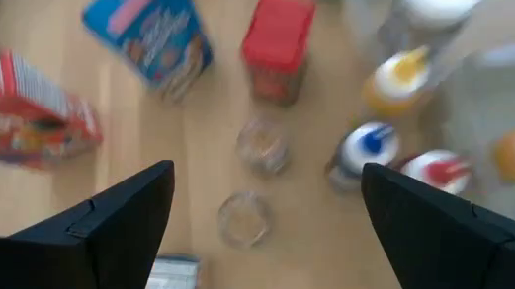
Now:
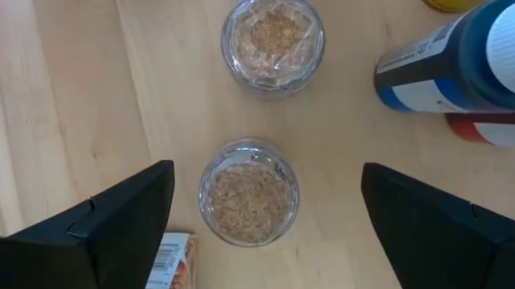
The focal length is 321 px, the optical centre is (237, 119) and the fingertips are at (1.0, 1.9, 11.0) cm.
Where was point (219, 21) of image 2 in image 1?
[238, 131]
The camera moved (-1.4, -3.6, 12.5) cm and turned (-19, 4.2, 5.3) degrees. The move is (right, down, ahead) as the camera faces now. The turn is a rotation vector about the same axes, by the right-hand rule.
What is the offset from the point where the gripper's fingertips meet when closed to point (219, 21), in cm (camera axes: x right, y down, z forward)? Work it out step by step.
Same point in image 1: (238, 131)
Lens distortion: small
Corrected for the turn = (238, 131) rotated by (19, -4.2, -5.3) degrees = (210, 23)
Shift in x = 210 - 219 = -9 px, too small to triangulate
Estimated depth ≈ 17.5 cm
Right of the camera = (x - centre x) · depth / focal length = (219 - 237) · 17.5 / 321 = -1.0 cm
Down from the camera = (y - centre y) · depth / focal length = (21 - 119) · 17.5 / 321 = -5.3 cm
Offset = (right, down, depth) - fingertips = (-1.0, -5.3, 17.5) - (1.0, 1.9, 11.0) = (-2.0, -7.2, 6.5) cm
Would the fingertips close on that exact spot? no
